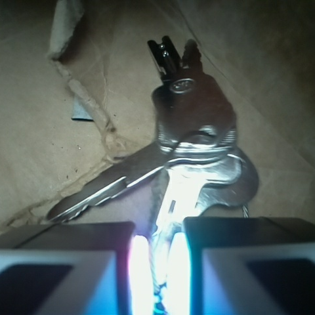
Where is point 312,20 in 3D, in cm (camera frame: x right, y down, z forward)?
(5.5, -4.8, 7.1)

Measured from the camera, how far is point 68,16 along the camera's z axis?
0.210ft

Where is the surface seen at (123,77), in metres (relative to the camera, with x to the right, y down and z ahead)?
(-0.013, -0.030, 0.082)

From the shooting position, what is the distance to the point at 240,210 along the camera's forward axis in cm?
7.7

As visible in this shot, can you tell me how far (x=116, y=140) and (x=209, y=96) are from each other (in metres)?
0.041

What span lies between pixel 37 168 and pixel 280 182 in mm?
86

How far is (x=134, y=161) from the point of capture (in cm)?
7.5

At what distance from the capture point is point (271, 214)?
76 mm

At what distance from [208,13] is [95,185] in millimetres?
80

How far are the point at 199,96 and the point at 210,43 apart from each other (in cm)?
2.3

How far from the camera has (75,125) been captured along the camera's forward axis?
0.075 meters

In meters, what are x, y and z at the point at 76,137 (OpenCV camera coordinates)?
(-0.028, -0.007, 0.074)

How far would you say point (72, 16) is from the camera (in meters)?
0.065

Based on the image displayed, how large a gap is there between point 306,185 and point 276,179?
1.2 centimetres

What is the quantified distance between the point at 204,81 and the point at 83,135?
0.052 meters

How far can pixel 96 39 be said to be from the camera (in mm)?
81

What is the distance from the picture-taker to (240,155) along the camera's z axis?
81mm

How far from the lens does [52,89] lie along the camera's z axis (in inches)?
3.03
